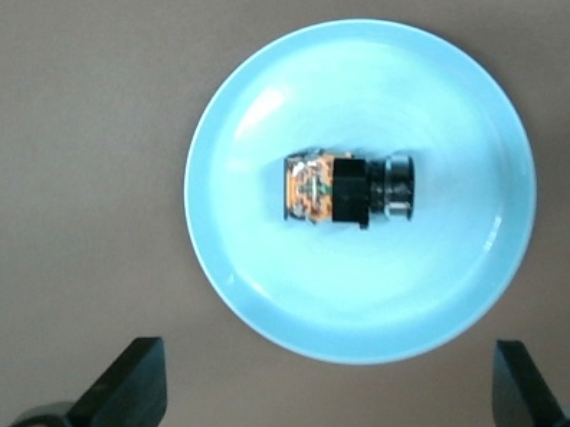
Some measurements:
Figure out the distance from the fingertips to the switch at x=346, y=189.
12.9cm.

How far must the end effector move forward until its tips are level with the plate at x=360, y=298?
15.3cm.

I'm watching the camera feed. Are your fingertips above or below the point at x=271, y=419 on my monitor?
Above.

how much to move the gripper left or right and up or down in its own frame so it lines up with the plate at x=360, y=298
Right: 0.8cm; down: 3.0cm.

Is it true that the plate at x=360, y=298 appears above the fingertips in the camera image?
Yes.

